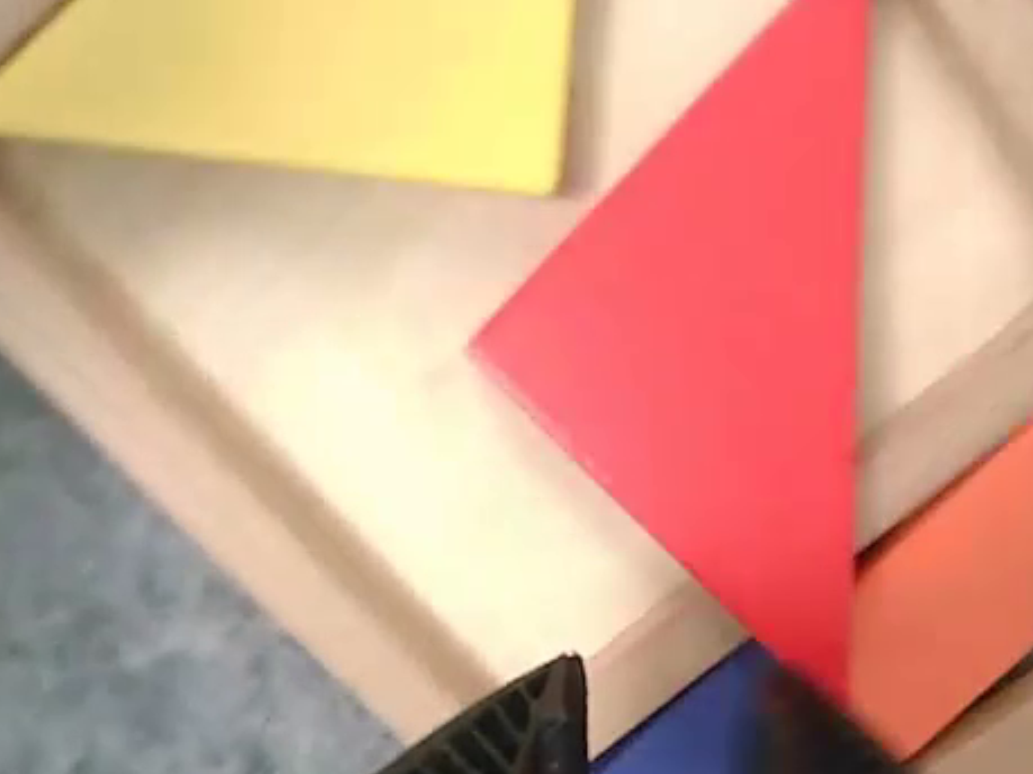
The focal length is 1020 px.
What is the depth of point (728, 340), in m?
0.130
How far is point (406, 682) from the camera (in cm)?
14.0
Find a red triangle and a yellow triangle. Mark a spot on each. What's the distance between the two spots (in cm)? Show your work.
Red triangle: at (680, 343), depth ≈ 12.9 cm
Yellow triangle: at (381, 84), depth ≈ 12.1 cm
Difference in the image plane ≈ 4.6 cm
Depth difference = 12.9 - 12.1 = 0.8 cm
Distance = sqrt(difference in the image plane^2 + depth difference^2) = sqrt(4.6^2 + 0.8^2) = 4.7 cm
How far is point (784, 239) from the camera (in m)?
0.127
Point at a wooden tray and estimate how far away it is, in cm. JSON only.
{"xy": [255, 331], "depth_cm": 13.4}
